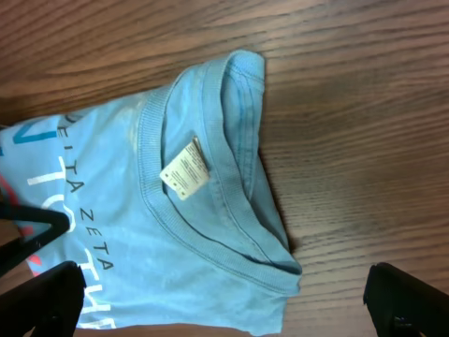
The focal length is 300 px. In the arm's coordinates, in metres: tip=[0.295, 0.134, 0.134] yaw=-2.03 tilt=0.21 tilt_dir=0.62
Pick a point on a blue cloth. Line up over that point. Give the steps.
Blue cloth: pixel (186, 261)
Spot straight below the gripper: (261, 153)
Offset right in the image: about -0.056 m
Offset up in the image: about -0.092 m
Image right, in the arm's axes = (cos(yaw), sin(yaw)) = (cos(-2.03), sin(-2.03)) = (-0.443, -0.896)
Image up, in the arm's axes = (-sin(yaw), cos(yaw)) = (0.896, -0.443)
Move = offset right * image right + offset up * image up = -0.056 * (-0.443, -0.896) + (-0.092) * (0.896, -0.443) = (-0.058, 0.091) m
New position = tip + move = (0.295, 0.134) + (-0.058, 0.091) = (0.237, 0.225) m
Distance to move = sqrt((-0.058)^2 + 0.091^2) = 0.108 m
Lined up already (within 0.02 m)? 0.108 >= 0.02, so no
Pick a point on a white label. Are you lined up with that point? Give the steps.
White label: pixel (184, 174)
Spot straight below the gripper: (261, 153)
Offset right in the image: about -0.054 m
Offset up in the image: about -0.015 m
Image right, in the arm's axes = (cos(yaw), sin(yaw)) = (cos(-2.03), sin(-2.03)) = (-0.443, -0.896)
Image up, in the arm's axes = (-sin(yaw), cos(yaw)) = (0.896, -0.443)
Move = offset right * image right + offset up * image up = -0.054 * (-0.443, -0.896) + (-0.015) * (0.896, -0.443) = (0.010, 0.055) m
New position = tip + move = (0.295, 0.134) + (0.010, 0.055) = (0.305, 0.189) m
Distance to move = sqrt(0.010^2 + 0.055^2) = 0.056 m
Lined up (within 0.02 m)? 0.056 >= 0.02, so no
